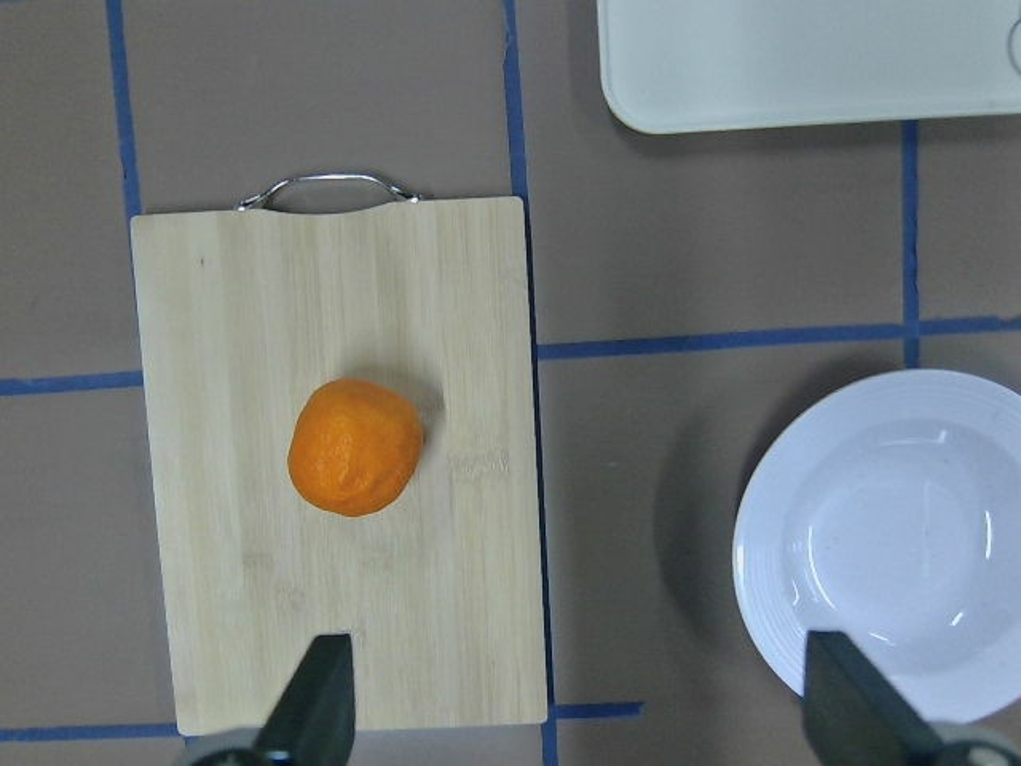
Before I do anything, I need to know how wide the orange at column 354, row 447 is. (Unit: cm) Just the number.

6.9

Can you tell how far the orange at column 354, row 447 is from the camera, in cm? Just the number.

38.9

